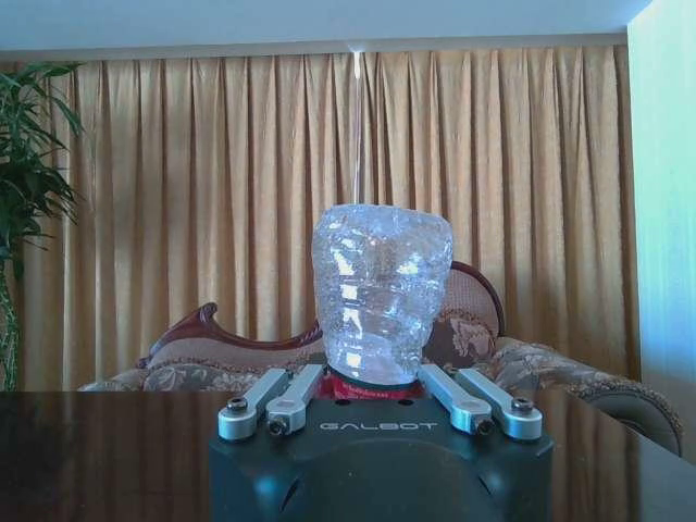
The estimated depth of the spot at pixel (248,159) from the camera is 256 cm.
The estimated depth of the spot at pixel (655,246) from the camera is 197 cm.
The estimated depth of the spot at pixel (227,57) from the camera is 257 cm.
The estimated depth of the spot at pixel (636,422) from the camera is 107 cm.
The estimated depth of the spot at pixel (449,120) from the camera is 257 cm.
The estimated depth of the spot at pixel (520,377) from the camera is 116 cm.
